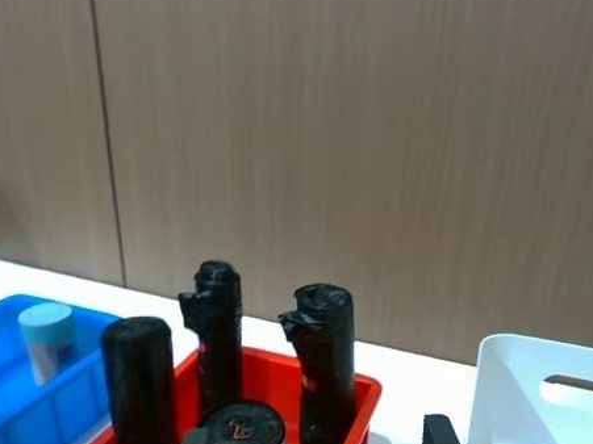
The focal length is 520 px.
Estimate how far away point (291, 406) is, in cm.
49.1
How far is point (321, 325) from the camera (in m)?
0.38
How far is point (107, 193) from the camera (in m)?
0.71
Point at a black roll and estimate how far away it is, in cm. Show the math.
Pixel: (137, 346)
Endpoints: (111, 407), (174, 400)
Size in pixels = √((174 - 111)² + (407 - 400)²) = 63 px
Real size ≈ 4.0 cm
Distance = focal length · real size / size in pixels = 520 · 4.0 / 63 = 33.0 cm
